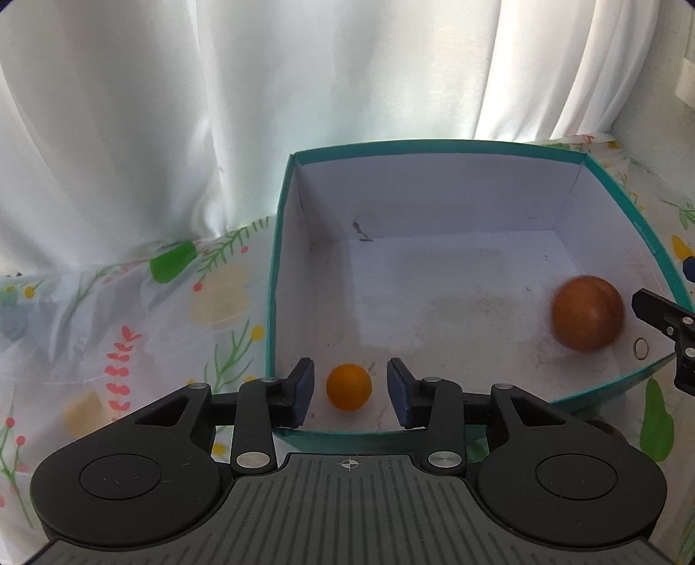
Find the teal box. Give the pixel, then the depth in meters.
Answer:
[278, 270], 0.180 meters

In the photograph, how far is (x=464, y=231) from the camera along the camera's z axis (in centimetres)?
31.9

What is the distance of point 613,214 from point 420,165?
18.7 cm

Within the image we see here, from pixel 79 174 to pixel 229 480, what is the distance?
28.2cm

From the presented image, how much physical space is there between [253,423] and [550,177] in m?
0.323

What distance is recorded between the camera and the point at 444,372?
23.8 cm

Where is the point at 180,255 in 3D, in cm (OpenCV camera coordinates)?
(-17.9, -3.4, 31.4)

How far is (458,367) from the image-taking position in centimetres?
23.9

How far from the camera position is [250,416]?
80 mm

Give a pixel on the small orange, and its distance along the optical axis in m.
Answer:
(349, 387), 0.207 m

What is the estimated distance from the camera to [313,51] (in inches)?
8.55

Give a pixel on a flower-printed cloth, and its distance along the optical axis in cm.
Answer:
(130, 313), 28.0 cm

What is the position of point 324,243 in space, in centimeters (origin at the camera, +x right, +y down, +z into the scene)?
(-2.4, -4.5, 32.2)

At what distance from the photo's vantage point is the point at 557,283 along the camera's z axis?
276 mm

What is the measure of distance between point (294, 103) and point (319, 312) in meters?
0.187

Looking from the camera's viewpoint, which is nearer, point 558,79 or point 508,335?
point 508,335

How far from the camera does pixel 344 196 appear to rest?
0.279 m

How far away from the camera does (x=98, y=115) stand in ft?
0.562

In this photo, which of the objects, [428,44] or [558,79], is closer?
[428,44]

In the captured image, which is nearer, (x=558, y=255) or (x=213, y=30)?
(x=213, y=30)
